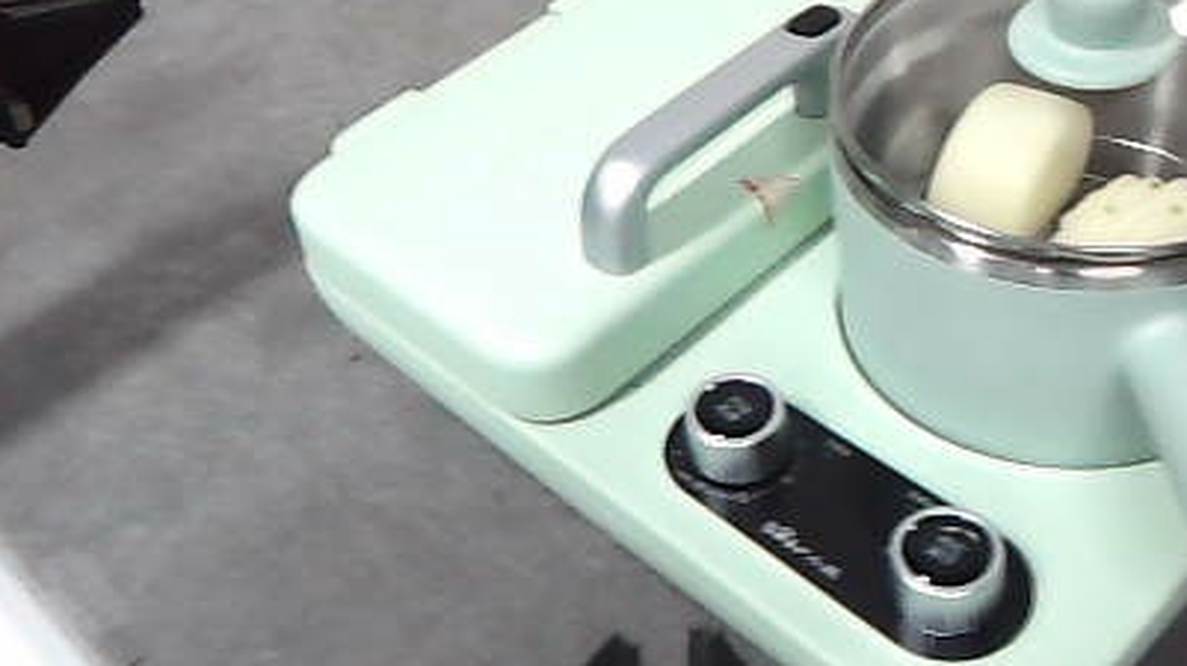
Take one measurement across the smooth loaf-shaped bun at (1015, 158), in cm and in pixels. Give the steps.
True span ~ 4.2 cm
Edges: (951, 133), (1075, 182)
Span in the image = sqrt((1075 - 951)**2 + (182 - 133)**2) = 133 px
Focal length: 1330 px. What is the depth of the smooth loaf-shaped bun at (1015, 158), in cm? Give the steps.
Distance = focal length * true span / span in the image = 1330 * 4.2 / 133 = 42.0 cm
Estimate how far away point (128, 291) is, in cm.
62.6
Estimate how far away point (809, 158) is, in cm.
50.0
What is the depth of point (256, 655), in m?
0.478
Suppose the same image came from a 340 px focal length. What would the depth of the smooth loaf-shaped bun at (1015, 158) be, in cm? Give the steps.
Distance = focal length * true span / span in the image = 340 * 4.2 / 133 = 10.7 cm
